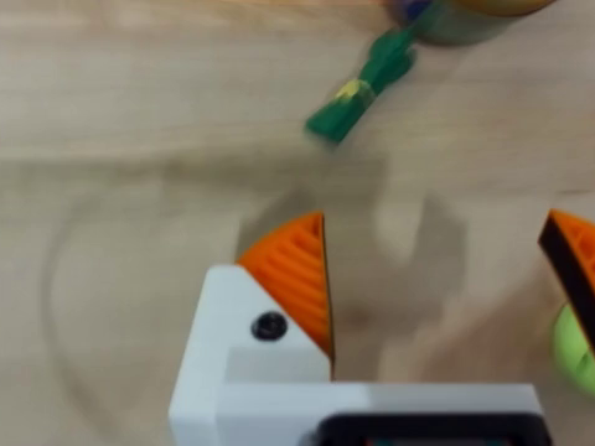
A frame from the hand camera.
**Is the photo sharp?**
No, it's rather blurry

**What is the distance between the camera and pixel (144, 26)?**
34.7 cm.

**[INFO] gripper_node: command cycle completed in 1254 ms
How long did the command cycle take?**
1254 ms

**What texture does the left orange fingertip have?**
It has raised ridges running across it.

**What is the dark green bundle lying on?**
A pale wooden surface

